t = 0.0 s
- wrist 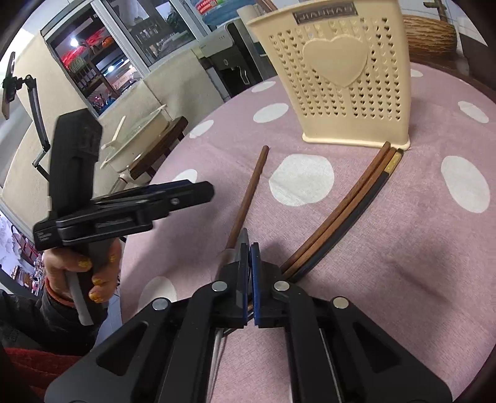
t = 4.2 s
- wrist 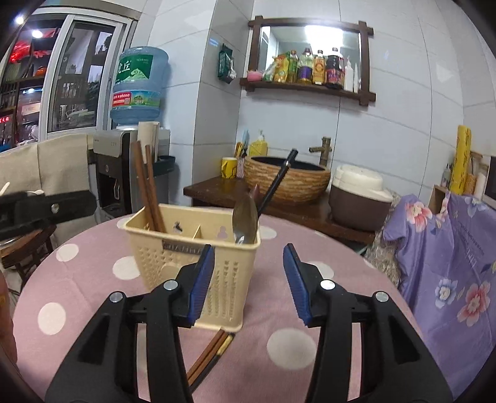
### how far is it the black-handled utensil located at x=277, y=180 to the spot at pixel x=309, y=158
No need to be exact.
0.87 m.

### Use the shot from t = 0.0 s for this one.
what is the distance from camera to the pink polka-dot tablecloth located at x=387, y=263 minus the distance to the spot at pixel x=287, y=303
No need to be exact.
0.03 m.

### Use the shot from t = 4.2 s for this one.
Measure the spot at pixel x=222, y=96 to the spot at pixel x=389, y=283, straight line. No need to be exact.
1.04 m.

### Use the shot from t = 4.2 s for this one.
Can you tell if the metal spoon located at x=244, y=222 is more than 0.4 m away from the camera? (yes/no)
No.

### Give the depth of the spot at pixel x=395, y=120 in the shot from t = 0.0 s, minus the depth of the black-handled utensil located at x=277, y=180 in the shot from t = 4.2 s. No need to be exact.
-0.09 m.

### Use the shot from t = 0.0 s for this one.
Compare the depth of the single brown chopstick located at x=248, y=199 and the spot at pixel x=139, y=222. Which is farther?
The single brown chopstick located at x=248, y=199.

